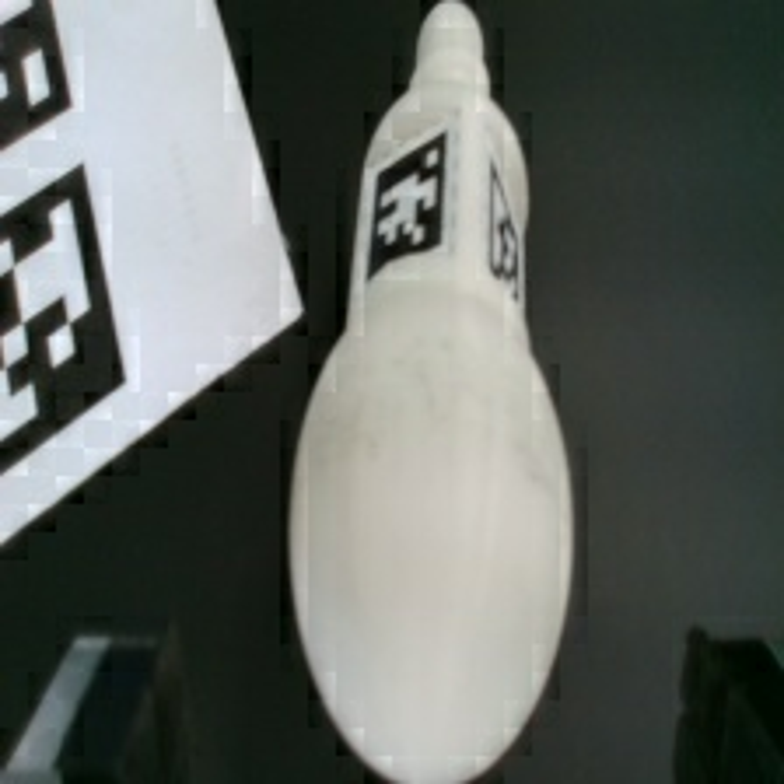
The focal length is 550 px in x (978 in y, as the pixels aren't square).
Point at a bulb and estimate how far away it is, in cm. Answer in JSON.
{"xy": [432, 533], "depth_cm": 9.3}
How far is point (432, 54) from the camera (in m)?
0.150
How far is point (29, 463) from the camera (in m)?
0.153
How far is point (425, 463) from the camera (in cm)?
9.5
